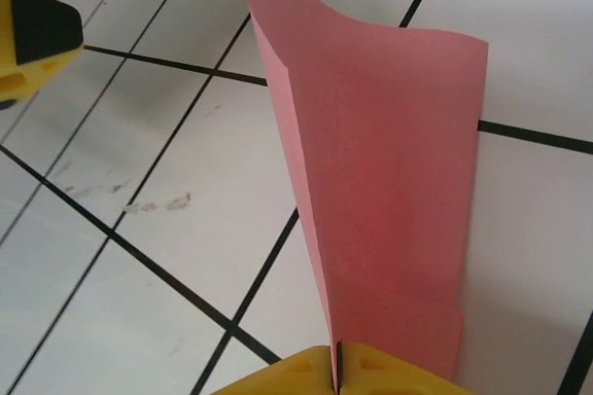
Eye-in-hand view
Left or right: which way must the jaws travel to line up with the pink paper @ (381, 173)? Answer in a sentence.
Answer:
The side of the gripper that the pink paper @ (381, 173) is on is the right.
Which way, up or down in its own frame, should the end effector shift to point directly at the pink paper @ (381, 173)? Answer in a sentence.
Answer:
For pointing at the pink paper @ (381, 173), the required vertical shift in gripper coordinates is up.
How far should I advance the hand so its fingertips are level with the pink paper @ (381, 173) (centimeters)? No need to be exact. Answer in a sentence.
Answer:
Only counting the approach direction, the pink paper @ (381, 173) is forward of the fingertip plane by 7 centimeters.
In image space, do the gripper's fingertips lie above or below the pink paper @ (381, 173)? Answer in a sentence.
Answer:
In the picture, the gripper's fingertips are below the pink paper @ (381, 173).
